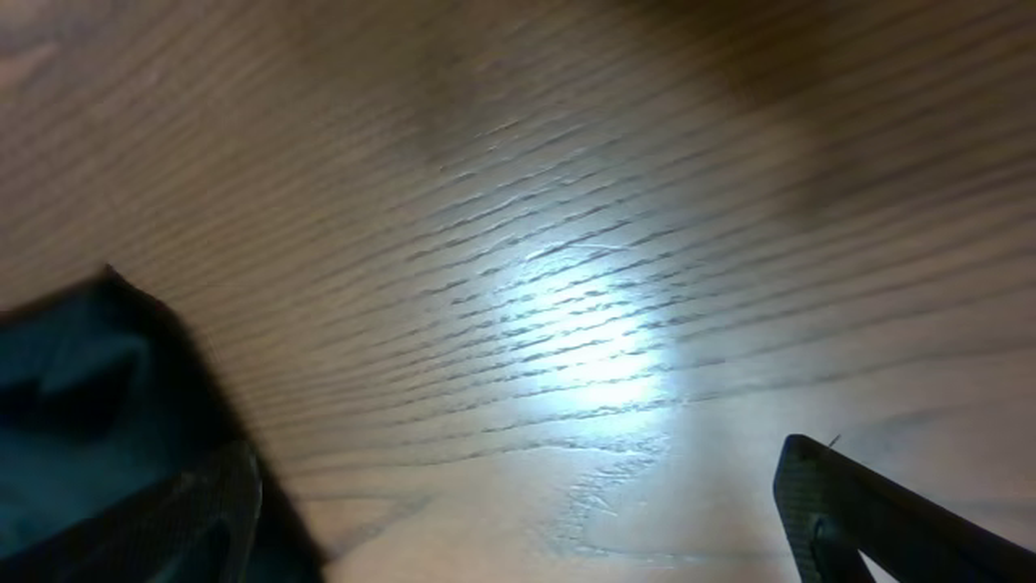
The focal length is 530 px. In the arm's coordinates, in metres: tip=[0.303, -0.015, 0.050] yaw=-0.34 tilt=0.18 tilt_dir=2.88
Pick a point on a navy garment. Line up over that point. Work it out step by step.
Navy garment: pixel (117, 418)
Spot straight below the gripper: (555, 316)
Offset right in the picture: about -0.161 m
Offset up in the picture: about -0.055 m
Picture right, in the arm's axes = (cos(yaw), sin(yaw)) = (cos(-0.34), sin(-0.34)) = (0.943, -0.333)
Picture up, in the arm's axes = (-sin(yaw), cos(yaw)) = (0.333, 0.943)
Move = offset right * picture right + offset up * picture up = -0.161 * (0.943, -0.333) + (-0.055) * (0.333, 0.943) = (-0.170, 0.002) m
Goal = tip + move = (0.303, -0.015) + (-0.170, 0.002) = (0.133, -0.013) m
Distance to move = sqrt((-0.170)^2 + 0.002^2) = 0.170 m
Lined up to begin with (within 0.02 m)? 0.170 >= 0.02, so no
